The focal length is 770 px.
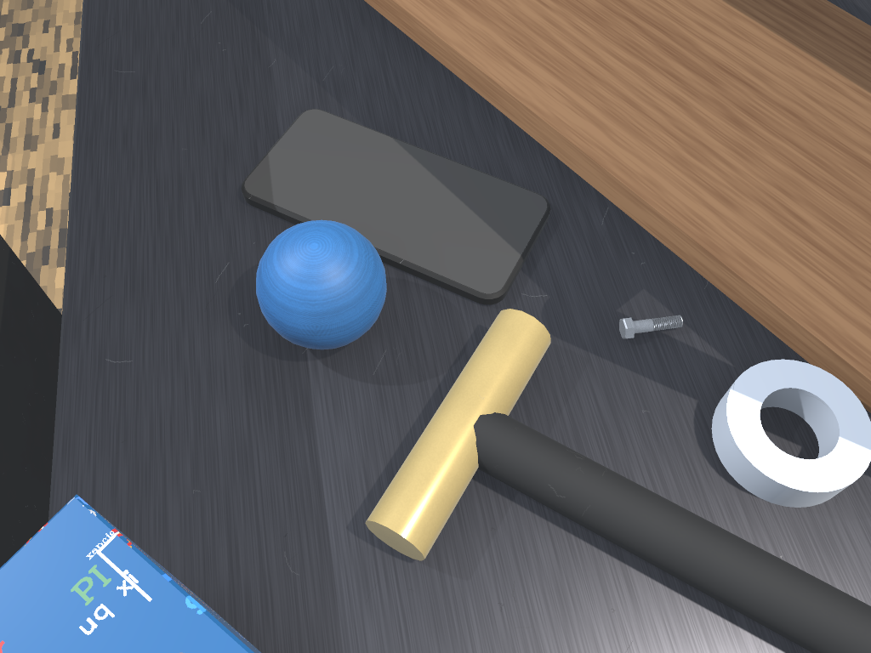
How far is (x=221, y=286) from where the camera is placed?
1.211ft

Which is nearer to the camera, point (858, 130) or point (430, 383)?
point (430, 383)

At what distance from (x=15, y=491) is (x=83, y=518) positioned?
824mm

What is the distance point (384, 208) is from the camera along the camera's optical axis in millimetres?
385

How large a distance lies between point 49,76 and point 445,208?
138.9 centimetres

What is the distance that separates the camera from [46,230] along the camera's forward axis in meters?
1.283

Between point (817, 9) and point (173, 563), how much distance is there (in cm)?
46.2

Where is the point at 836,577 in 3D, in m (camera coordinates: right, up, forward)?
(0.158, -0.099, 0.302)

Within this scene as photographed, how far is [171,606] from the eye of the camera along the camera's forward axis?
0.570 feet

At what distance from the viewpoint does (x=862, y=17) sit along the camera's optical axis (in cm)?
48.0

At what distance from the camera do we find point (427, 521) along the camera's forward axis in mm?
287

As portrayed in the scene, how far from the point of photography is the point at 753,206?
378 mm

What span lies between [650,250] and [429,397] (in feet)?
0.452

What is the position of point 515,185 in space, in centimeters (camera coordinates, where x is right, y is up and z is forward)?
(4.1, 7.2, 39.4)

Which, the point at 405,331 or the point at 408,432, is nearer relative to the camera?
the point at 408,432

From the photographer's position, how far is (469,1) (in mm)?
457

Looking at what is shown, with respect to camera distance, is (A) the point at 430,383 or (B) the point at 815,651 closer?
(B) the point at 815,651
